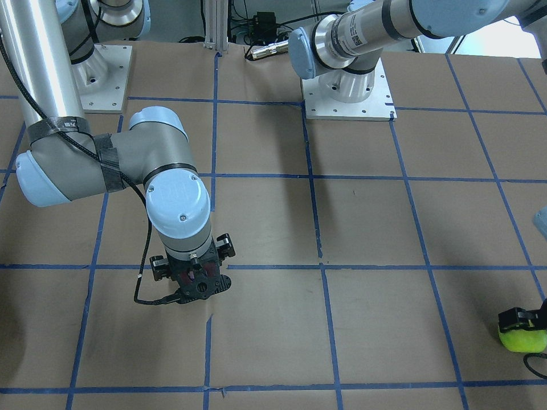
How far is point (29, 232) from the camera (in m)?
0.87
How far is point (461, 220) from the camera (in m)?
0.94
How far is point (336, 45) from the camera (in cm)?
83.2
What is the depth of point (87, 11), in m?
0.91
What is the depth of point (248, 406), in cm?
72.0
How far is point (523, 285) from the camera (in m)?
0.86
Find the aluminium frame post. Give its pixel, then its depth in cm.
(216, 32), 114.5 cm
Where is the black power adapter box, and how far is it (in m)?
(262, 27), 2.239 m
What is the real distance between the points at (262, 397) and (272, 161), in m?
0.54
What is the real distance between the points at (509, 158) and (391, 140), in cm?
31.1
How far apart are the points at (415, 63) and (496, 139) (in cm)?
33.3
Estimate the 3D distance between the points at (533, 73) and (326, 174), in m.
0.79
